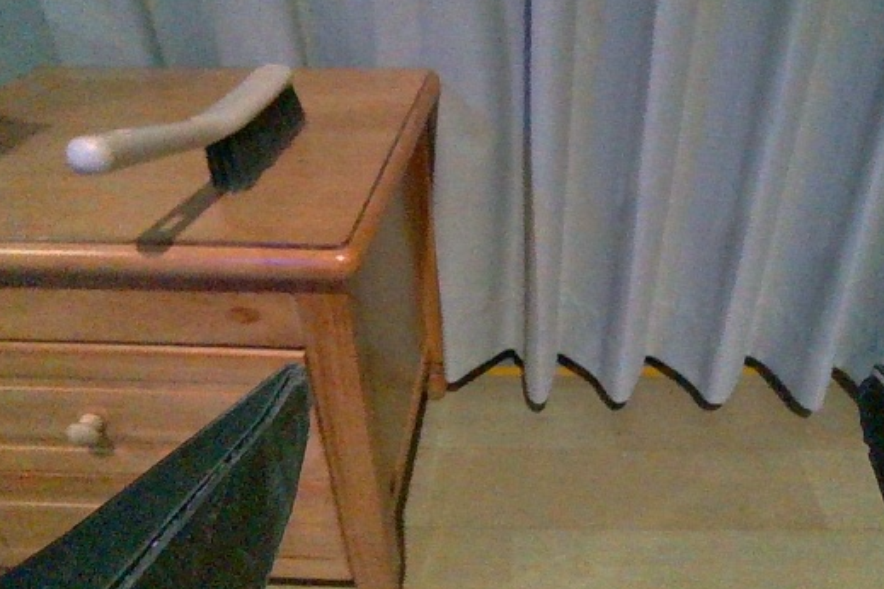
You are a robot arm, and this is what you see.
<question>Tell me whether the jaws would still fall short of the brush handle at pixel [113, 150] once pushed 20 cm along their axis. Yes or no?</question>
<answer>Yes</answer>
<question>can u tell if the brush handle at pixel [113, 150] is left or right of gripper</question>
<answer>Left</answer>
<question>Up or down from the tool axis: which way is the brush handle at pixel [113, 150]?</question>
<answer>Down</answer>
